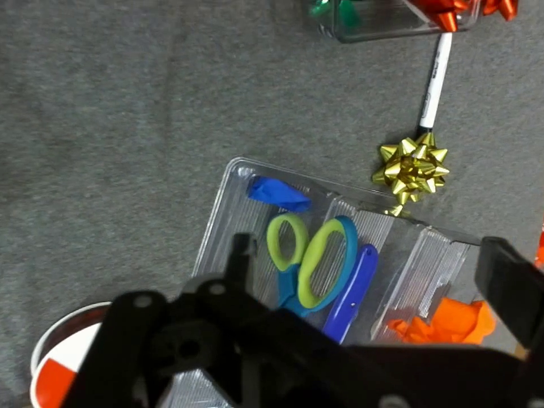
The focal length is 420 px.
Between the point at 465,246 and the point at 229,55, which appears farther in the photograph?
the point at 465,246

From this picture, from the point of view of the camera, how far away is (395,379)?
75mm

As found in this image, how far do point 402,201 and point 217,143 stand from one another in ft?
0.654

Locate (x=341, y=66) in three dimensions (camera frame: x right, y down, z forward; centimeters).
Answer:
(5.8, -11.4, 34.4)

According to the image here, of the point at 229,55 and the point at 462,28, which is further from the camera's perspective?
the point at 462,28

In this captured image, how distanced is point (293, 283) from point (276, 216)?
5.9 cm

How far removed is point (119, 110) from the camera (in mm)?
279

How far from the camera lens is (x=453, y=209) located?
0.494 m

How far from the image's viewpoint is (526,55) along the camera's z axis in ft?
1.469

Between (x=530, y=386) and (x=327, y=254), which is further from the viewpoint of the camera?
(x=327, y=254)

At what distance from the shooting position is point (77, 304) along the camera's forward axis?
0.319 m

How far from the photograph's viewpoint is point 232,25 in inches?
11.44

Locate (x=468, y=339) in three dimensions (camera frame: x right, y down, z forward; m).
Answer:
(0.183, 0.126, 0.377)

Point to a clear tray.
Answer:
(217, 217)

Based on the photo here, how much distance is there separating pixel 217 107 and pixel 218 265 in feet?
0.443

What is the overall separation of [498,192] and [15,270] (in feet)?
1.728

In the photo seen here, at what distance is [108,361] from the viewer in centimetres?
8.8

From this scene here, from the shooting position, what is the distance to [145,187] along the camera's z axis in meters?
0.307
